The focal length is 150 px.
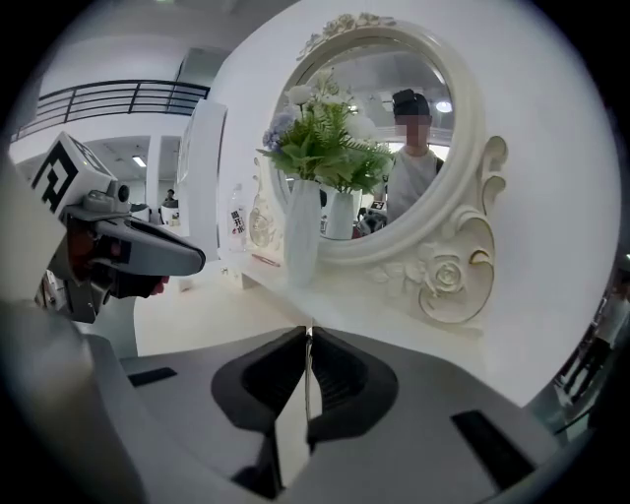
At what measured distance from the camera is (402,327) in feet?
0.693

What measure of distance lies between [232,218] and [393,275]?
45.7cm

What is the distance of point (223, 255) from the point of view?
0.435 meters

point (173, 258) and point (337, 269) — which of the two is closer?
point (173, 258)

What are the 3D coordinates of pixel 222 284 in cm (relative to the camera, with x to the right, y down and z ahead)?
(-28.3, 9.7, 42.8)

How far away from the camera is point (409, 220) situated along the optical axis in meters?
0.203

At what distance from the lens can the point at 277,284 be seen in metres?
0.313

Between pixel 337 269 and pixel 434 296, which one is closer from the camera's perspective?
pixel 434 296

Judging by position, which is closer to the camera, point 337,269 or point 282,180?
point 337,269

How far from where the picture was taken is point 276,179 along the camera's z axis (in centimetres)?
40.7

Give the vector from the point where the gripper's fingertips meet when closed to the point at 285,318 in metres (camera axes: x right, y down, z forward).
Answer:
(-0.054, 0.100, 0.229)

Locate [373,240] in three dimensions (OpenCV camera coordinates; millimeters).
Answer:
(109, -25, 249)

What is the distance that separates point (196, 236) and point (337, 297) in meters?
1.275

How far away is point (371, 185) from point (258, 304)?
419 millimetres

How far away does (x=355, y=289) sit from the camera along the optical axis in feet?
0.985

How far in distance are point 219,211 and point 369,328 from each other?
131.7cm

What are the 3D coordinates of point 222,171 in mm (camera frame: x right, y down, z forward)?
(-676, -634, 947)

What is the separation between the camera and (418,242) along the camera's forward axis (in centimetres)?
20.8

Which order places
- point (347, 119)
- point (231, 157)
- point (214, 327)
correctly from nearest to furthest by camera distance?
1. point (347, 119)
2. point (214, 327)
3. point (231, 157)

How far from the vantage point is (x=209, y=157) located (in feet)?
3.041

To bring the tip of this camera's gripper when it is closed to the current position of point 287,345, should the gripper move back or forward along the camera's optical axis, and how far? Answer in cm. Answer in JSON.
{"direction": "back", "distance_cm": 2.2}

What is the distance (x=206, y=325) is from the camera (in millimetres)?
270

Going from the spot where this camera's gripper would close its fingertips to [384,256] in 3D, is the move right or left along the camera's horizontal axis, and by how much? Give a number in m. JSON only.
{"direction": "right", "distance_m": 0.133}

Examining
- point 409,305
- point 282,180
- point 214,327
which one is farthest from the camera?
point 282,180

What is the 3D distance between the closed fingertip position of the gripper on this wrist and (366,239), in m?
0.202

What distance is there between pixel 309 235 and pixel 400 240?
0.510ft

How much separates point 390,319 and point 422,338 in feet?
0.206
